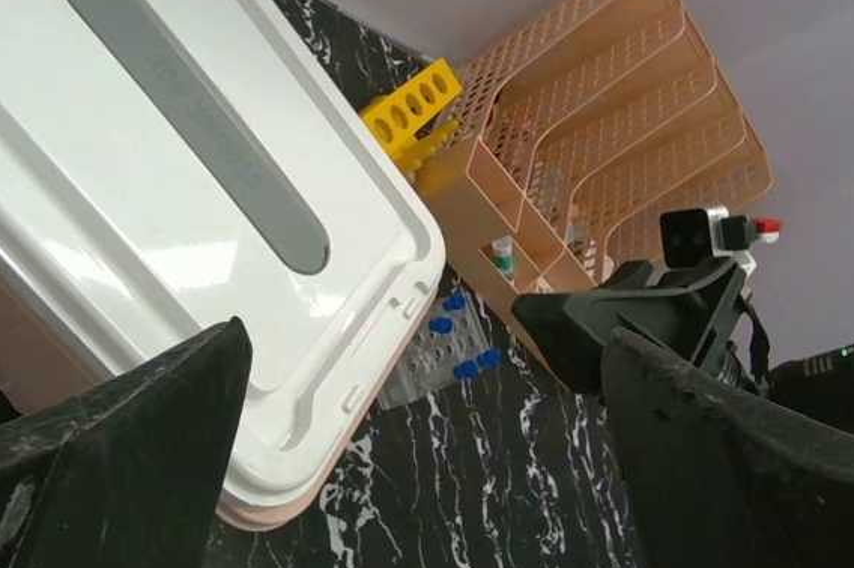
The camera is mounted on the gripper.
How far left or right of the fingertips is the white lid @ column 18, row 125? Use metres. About 0.143 m left, I think.
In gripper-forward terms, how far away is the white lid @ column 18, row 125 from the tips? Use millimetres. It's 97 mm.
